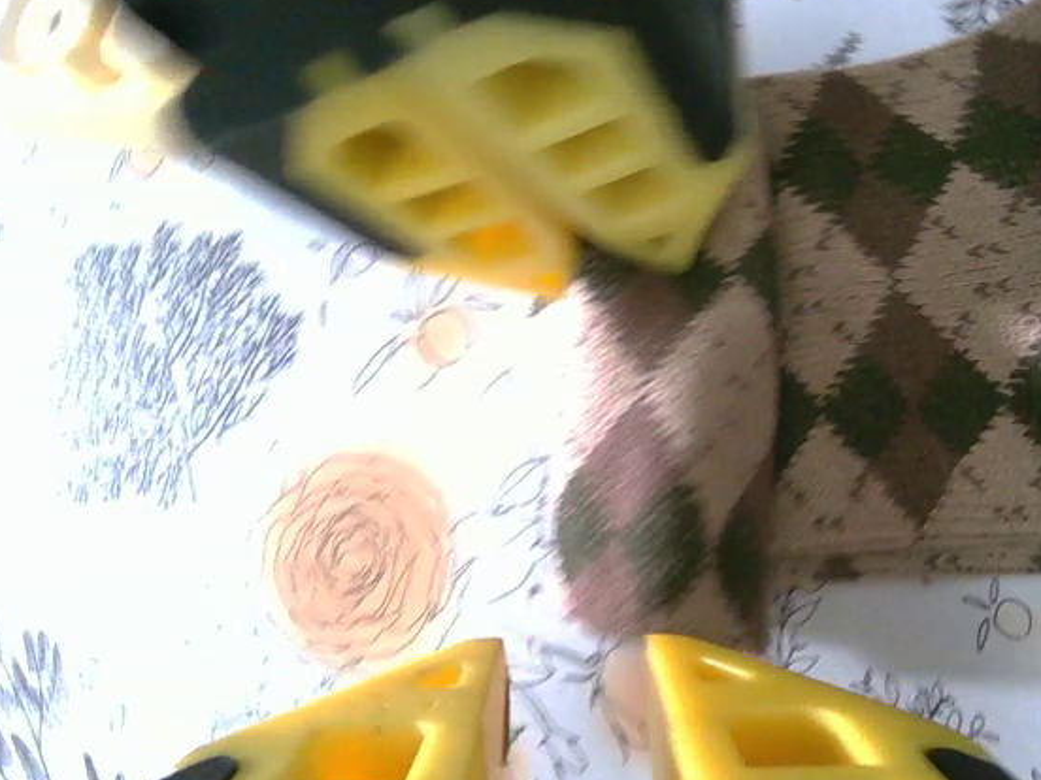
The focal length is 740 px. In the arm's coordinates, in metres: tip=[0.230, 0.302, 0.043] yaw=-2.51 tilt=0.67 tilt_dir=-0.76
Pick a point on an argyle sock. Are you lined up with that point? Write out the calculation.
Argyle sock: pixel (940, 319)
Where the gripper would land if lowered straight down: (601, 644)
Offset right in the image ≈ 0.056 m
Offset up in the image ≈ 0.051 m
Image right, in the arm's axes = (cos(yaw), sin(yaw)) = (cos(-2.51), sin(-2.51)) = (-0.807, -0.590)
Image up, in the arm's axes = (-sin(yaw), cos(yaw)) = (0.590, -0.807)
Move = offset right × image right + offset up × image up = 0.056 × (-0.807, -0.590) + 0.051 × (0.590, -0.807) = (-0.015, -0.074) m
New position = tip + move = (0.230, 0.302) + (-0.015, -0.074) = (0.215, 0.228) m
Length of the move = √((-0.015)² + (-0.074)²) = 0.076 m
Lined up (within 0.02 m)? 0.076 ≥ 0.02, so no
